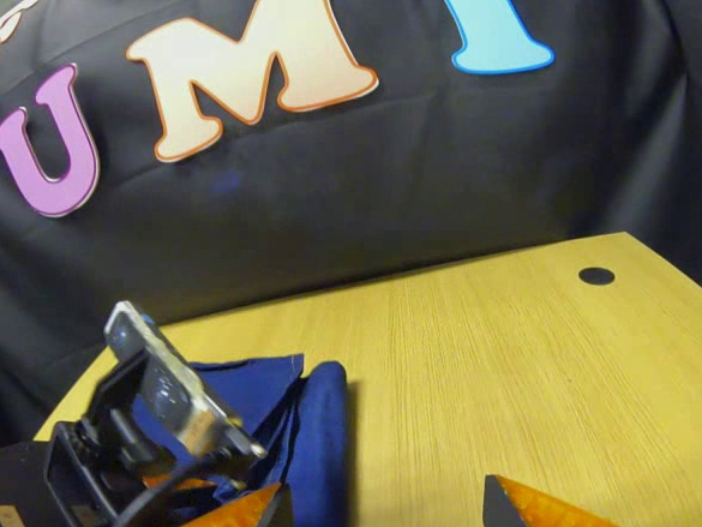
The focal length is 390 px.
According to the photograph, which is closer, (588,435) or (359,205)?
(588,435)

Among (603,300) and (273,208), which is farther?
(273,208)

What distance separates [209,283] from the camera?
71.3cm

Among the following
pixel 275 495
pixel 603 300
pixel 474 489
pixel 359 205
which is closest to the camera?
pixel 275 495

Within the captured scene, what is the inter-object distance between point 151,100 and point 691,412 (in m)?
0.882

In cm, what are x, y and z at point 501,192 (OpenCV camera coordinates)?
(24.9, -14.4, 60.7)

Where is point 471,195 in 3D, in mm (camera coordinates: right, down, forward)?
(197, -136, 613)

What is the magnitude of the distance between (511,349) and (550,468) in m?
0.186

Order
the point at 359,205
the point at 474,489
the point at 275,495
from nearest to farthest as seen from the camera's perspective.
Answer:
the point at 275,495
the point at 474,489
the point at 359,205

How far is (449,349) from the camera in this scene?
17.65 inches

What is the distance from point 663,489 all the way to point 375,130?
2.067ft

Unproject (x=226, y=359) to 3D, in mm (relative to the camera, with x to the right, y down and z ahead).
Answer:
(-206, 169, 580)

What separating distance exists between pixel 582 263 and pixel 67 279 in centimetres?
102.9

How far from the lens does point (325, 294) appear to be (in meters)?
0.696

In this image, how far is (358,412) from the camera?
1.282 ft

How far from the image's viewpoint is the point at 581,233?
2.065ft

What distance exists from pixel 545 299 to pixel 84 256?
86.3 centimetres

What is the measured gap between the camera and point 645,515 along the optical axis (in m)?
0.162

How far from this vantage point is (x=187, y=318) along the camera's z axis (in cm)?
75.5

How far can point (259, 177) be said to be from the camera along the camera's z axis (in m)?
0.613

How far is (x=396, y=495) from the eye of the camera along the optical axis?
0.272m

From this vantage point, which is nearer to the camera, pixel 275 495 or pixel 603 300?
pixel 275 495

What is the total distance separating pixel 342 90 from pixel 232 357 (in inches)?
20.12
